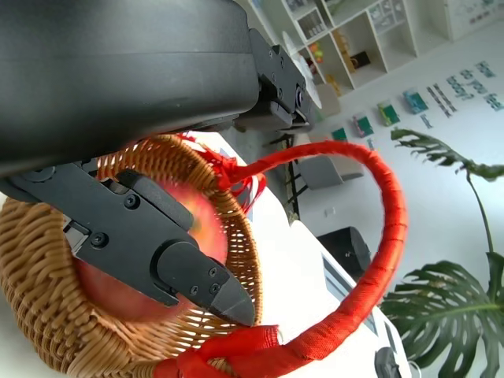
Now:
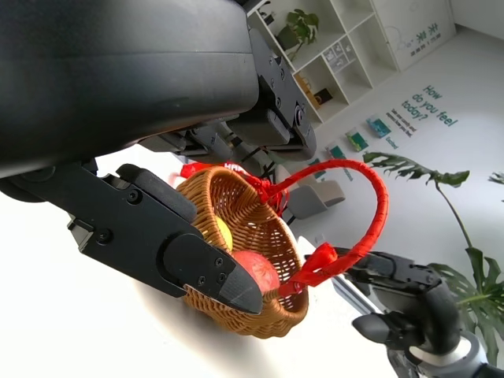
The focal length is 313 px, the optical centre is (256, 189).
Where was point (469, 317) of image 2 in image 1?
[474, 326]
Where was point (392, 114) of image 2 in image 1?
[433, 89]
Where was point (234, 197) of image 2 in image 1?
[181, 175]
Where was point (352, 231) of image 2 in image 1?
[365, 210]
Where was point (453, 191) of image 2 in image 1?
[485, 186]
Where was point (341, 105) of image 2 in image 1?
[378, 72]
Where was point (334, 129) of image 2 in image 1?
[365, 98]
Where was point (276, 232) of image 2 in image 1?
[239, 234]
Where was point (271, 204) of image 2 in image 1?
[235, 193]
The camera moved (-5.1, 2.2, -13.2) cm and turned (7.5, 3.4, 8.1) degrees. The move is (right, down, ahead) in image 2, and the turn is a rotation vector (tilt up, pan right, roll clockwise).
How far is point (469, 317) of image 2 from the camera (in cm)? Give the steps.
Same point in image 1: (474, 326)
Lens distortion: small
Corrected for the turn = (474, 326) rotated by (-7.5, -3.4, -8.1) degrees = (480, 338)
Parallax in y = 338 - 317 = 21 px
Pixels from centre = 338 - 189 = 149 px
Depth = (focal length * move down - pixels from centre * move ahead) / parallax = (313 * 2.2 - 149 * (-13.2)) / 21 = (688.6 - (-1966.8)) / 21 = 2655.4 / 21 = 126.4 cm
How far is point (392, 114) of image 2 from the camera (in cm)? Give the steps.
Same point in image 1: (433, 89)
Lens distortion: small
Corrected for the turn = (433, 89) rotated by (-7.5, -3.4, -8.1) degrees = (392, 114)
Parallax in x = 392 - 392 = 0 px, too small to triangulate
Estimated depth ~ 347.2 cm
